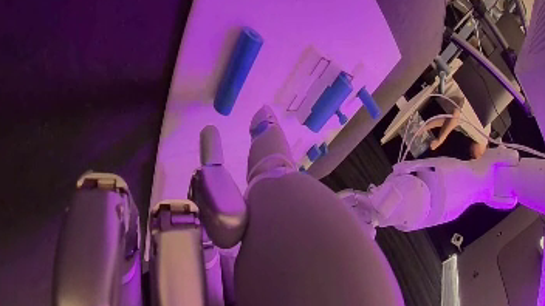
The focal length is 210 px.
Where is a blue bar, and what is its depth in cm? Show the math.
Location: (237, 71)
Edges: (218, 113), (253, 31)
Span in pixels = √((253 − 218)² + (113 − 31)²) = 89 px
Physical span ≈ 5.0 cm
Depth = focal length × physical span / span in pixels = 210 × 5.0 / 89 = 11.8 cm
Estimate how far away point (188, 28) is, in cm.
9.4
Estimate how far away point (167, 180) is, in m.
0.18
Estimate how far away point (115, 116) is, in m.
0.11
